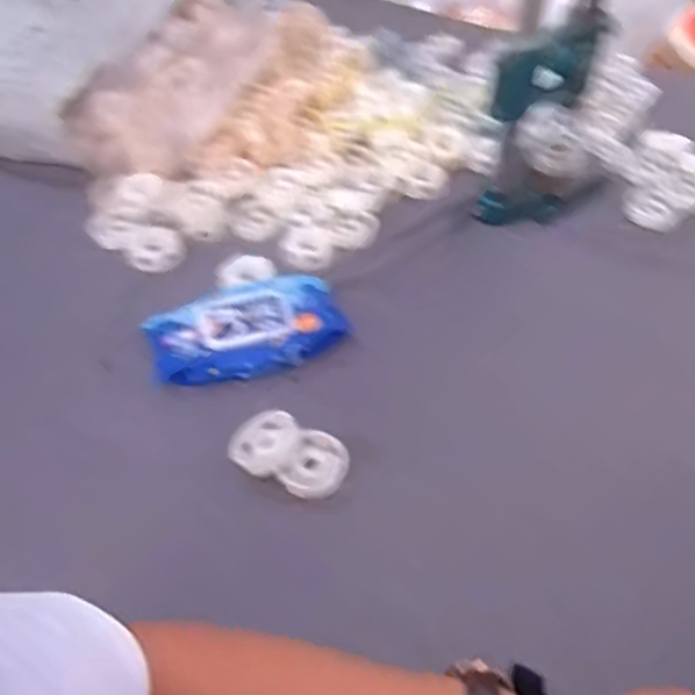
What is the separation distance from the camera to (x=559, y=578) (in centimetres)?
75.5

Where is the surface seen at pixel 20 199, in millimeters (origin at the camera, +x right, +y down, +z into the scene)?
(-424, -192, 951)

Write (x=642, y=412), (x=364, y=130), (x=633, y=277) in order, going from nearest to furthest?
1. (x=642, y=412)
2. (x=633, y=277)
3. (x=364, y=130)

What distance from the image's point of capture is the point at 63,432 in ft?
2.439

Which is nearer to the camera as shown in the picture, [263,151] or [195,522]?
[195,522]

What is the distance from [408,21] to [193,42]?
419mm

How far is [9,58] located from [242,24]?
32.2cm

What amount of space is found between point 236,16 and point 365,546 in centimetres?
75.2

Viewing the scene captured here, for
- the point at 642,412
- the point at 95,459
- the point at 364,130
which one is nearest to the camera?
the point at 95,459

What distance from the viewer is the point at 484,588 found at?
2.517 feet

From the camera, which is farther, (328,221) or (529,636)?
(328,221)

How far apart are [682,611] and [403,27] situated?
0.996m

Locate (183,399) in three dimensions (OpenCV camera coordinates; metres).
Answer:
(-0.169, 0.053, 0.752)

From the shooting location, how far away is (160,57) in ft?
3.168

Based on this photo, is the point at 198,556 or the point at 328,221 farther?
the point at 328,221

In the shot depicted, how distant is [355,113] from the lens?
3.401ft

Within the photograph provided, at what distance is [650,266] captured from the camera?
0.899 m

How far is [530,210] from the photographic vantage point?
3.065 ft

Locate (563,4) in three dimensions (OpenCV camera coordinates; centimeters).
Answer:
(23.0, -36.7, 78.3)

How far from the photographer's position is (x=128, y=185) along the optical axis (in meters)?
0.929

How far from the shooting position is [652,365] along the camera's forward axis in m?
0.833

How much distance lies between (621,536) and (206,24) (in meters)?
0.848

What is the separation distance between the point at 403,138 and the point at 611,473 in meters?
0.532
